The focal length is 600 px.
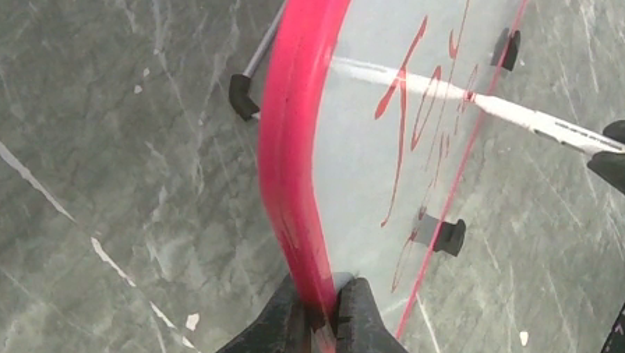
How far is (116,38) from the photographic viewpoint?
0.317 m

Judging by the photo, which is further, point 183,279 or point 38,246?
point 183,279

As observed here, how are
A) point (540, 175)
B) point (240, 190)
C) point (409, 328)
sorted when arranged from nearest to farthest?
point (240, 190) → point (409, 328) → point (540, 175)

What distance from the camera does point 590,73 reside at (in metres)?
0.529

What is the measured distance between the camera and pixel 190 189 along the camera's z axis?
319mm

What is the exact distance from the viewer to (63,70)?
11.84 inches

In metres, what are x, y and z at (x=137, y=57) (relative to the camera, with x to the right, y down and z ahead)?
(-0.089, -0.060, 0.321)

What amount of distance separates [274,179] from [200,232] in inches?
8.87

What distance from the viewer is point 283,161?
97 millimetres

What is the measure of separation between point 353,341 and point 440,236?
12.00 inches

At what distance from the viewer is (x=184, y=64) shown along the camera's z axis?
333mm

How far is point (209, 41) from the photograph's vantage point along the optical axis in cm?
34.3

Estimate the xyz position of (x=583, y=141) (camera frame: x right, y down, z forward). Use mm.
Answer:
(119, -15, 256)

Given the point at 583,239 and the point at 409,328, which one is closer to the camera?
the point at 409,328

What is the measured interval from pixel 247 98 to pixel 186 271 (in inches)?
4.02

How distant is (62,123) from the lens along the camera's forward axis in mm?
295

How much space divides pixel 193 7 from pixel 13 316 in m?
0.183

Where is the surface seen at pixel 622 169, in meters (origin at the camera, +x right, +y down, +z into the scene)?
(0.130, -0.003, 0.244)

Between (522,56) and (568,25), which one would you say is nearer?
(522,56)

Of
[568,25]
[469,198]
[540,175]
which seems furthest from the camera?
[568,25]

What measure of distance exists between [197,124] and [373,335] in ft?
0.806

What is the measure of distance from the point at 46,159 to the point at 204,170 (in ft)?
0.249

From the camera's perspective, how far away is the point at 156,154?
0.314 metres
